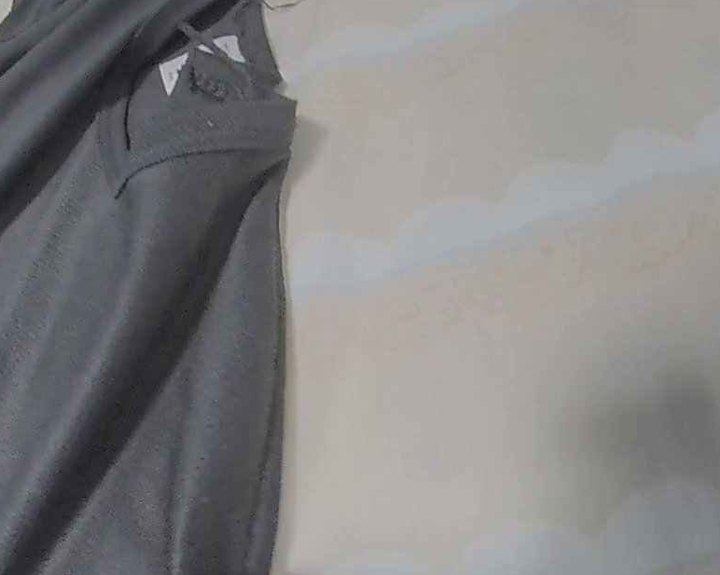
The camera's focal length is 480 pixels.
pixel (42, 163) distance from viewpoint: 16.1 cm.
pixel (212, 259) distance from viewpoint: 11.4 cm.
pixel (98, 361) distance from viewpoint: 10.1 cm.
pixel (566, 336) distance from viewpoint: 10.3 cm.
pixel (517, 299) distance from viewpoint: 10.8 cm.
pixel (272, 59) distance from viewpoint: 16.4 cm.
